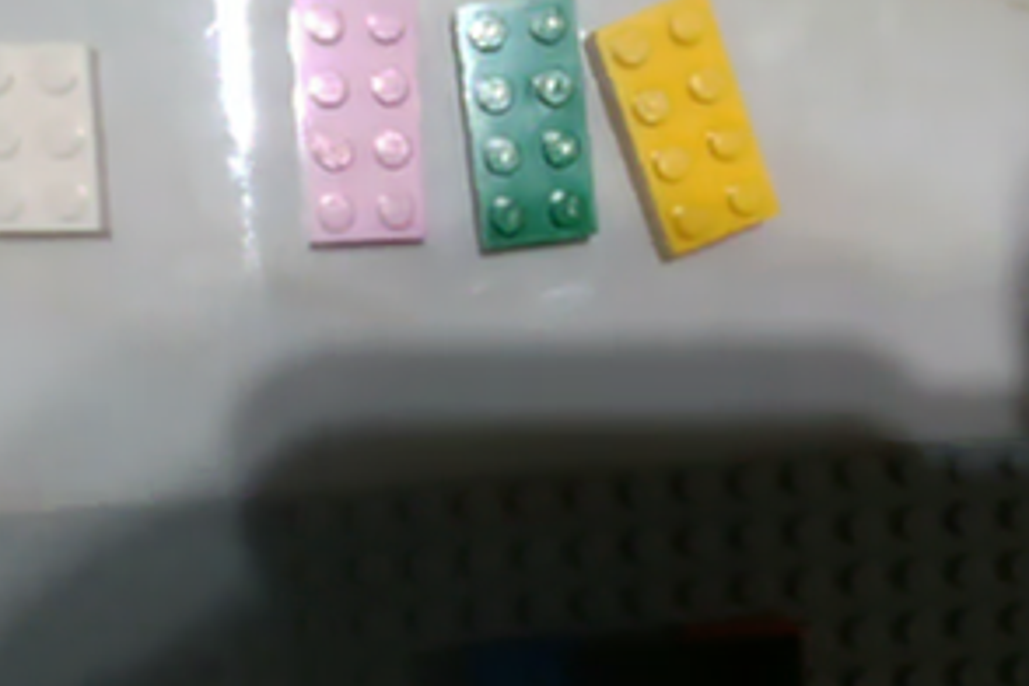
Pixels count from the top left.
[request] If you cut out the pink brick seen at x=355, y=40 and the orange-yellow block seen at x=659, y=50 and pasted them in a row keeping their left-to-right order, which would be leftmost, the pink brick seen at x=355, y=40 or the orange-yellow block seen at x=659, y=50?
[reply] the pink brick
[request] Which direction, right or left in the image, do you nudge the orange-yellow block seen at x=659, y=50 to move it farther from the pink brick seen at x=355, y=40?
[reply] right
